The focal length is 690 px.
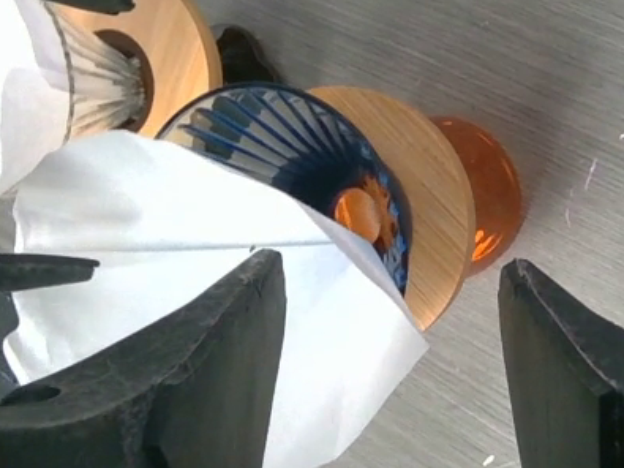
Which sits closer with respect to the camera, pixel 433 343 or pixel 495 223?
pixel 495 223

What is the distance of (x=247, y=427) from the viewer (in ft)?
0.38

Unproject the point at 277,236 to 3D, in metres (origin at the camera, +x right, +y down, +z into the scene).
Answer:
(-0.008, 0.000, 0.168)

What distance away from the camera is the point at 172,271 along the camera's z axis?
0.588ft

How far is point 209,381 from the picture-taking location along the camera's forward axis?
0.308 ft

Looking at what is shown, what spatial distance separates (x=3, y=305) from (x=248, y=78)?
0.899 ft

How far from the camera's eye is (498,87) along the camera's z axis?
1.157ft

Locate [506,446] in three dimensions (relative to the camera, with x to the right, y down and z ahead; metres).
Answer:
(0.109, 0.119, 0.380)

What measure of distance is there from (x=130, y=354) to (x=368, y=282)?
0.246ft

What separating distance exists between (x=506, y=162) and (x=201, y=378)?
0.29m

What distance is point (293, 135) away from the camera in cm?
20.8

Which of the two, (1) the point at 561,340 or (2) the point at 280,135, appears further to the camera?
(2) the point at 280,135

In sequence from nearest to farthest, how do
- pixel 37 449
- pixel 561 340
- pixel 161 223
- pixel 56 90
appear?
pixel 37 449 → pixel 561 340 → pixel 161 223 → pixel 56 90

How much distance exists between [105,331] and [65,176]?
41 millimetres

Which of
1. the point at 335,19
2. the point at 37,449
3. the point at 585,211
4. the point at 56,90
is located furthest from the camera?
the point at 335,19

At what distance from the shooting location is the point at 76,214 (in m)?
0.19

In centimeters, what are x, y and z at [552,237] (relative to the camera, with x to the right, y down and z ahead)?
(12.8, 0.2, 35.1)

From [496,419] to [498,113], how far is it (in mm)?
171

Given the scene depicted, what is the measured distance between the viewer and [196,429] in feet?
0.29

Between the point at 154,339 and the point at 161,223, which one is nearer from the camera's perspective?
the point at 154,339

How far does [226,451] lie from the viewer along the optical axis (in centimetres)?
10.4

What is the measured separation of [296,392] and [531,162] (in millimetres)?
234

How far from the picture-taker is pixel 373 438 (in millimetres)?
418
